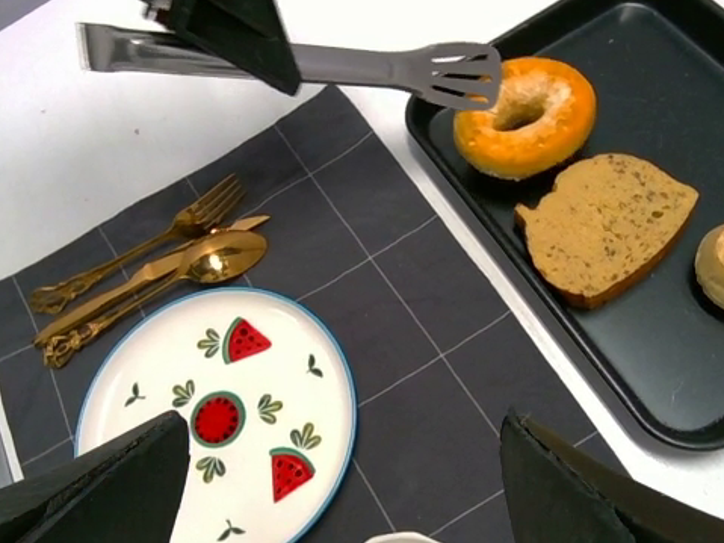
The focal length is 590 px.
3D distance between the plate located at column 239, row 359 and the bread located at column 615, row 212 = 280 millimetres
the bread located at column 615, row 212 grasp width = 109 millimetres
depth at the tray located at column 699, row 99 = 433 millimetres
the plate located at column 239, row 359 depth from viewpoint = 433 millimetres
